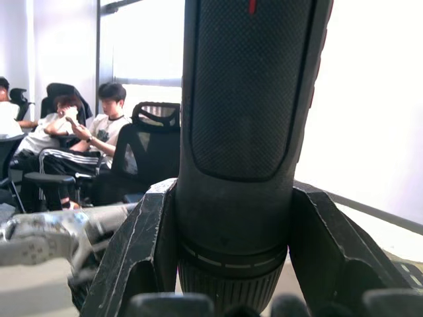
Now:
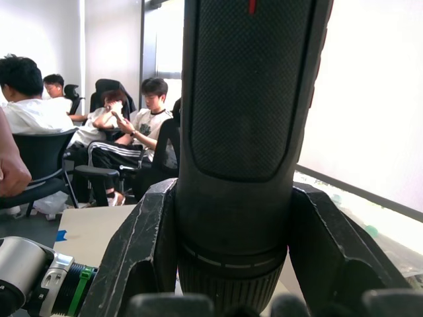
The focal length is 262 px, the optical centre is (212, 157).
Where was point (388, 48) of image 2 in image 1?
[329, 58]
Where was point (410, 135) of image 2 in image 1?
[350, 134]
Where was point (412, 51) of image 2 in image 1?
[348, 61]
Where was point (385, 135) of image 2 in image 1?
[330, 135]
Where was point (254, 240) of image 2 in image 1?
on the gripper
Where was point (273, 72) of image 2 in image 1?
on the gripper
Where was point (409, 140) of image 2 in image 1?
[349, 140]
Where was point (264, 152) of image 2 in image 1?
on the gripper
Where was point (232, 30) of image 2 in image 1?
on the gripper
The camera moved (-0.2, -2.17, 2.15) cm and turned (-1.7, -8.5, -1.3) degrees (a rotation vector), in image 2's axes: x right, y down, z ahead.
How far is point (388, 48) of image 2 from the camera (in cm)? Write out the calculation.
Same point in image 1: (329, 58)
Lens distortion: small
With the camera's turn undone = (329, 58) rotated by (1.7, 8.5, 1.3) degrees = (384, 44)
Disparity in x = 384 - 388 = -4 px, too small to triangulate
Estimated depth ≈ 83.1 cm
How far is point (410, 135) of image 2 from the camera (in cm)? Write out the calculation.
Same point in image 1: (350, 134)
Lens distortion: small
With the camera's turn undone = (350, 134) rotated by (1.7, 8.5, 1.3) degrees = (405, 127)
Disparity in y = 127 - 135 = -8 px, too small to triangulate
Estimated depth ≈ 79.0 cm
